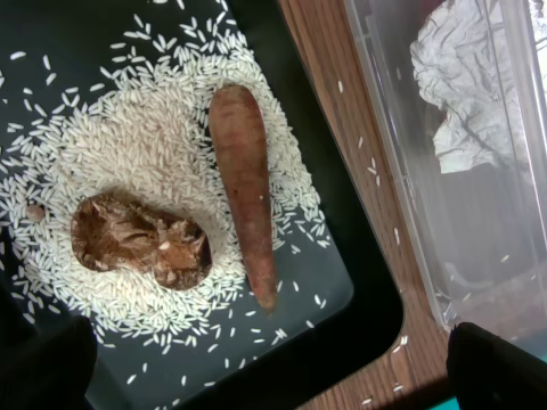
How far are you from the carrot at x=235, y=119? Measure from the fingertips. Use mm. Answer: 109 millimeters
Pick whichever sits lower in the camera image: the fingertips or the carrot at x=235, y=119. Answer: the fingertips
